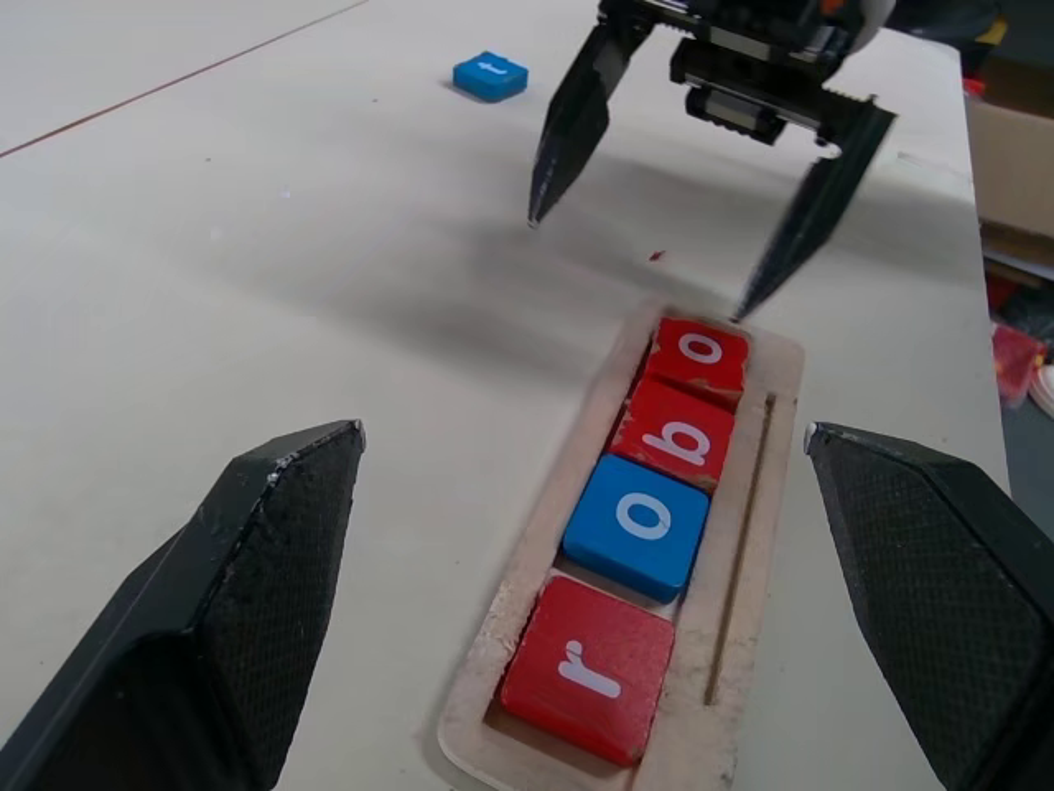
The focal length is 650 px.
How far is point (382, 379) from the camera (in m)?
0.199
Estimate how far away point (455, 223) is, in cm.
26.2
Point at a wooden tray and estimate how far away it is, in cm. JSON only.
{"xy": [488, 742], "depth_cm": 13.2}
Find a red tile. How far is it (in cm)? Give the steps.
Position in the image: (583, 679)
Endpoints: (564, 737), (623, 601)
Apparent size = sqrt((623 - 564)**2 + (737 - 601)**2) = 148 px
Actual size ~ 3.2 cm
Depth = focal length * actual size / apparent size = 650 * 3.2 / 148 = 14.1 cm
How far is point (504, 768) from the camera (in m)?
0.129
